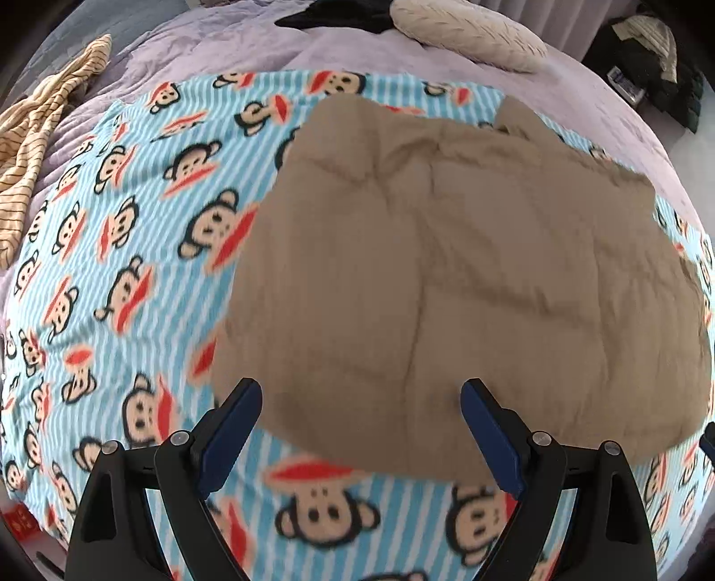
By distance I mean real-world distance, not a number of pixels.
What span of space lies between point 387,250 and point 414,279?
0.023 meters

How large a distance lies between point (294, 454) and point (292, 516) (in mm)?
49

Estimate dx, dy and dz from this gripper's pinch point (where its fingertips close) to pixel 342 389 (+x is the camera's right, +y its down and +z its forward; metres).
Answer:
(-0.009, 0.008, 0.004)

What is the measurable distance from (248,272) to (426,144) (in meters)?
0.158

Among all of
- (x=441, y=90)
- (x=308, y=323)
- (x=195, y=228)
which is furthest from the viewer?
(x=441, y=90)

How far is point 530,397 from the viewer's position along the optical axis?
0.403 feet

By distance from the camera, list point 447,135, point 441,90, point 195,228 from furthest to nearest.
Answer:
point 441,90 → point 195,228 → point 447,135

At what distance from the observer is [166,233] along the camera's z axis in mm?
209

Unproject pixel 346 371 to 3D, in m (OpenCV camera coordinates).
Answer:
(-0.007, 0.034, 0.135)

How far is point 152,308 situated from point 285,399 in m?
0.153

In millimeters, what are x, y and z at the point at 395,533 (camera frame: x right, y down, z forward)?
(25, 163, 144)

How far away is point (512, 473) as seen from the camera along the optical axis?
0.061m

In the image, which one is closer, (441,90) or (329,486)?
(329,486)

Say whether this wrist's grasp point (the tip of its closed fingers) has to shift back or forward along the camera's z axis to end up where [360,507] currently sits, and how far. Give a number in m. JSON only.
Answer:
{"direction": "forward", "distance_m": 0.022}

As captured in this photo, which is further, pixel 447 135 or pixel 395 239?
pixel 447 135

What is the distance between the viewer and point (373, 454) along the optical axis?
5.27 inches

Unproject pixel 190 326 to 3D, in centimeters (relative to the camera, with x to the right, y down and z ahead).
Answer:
(-13.3, 1.7, 18.5)

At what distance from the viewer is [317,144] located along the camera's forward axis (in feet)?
0.542

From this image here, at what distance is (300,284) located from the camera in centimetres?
14.2

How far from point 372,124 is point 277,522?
0.298 m

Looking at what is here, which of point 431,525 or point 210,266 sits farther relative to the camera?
point 210,266

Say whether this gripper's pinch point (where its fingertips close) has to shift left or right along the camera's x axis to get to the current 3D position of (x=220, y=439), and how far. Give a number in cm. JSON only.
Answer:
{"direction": "left", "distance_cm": 4.4}

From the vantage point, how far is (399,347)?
136 millimetres

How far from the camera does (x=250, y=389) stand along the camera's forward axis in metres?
0.101

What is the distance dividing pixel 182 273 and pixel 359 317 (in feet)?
0.540

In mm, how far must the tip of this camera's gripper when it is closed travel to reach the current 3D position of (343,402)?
18

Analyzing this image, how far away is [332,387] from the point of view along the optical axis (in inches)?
5.32
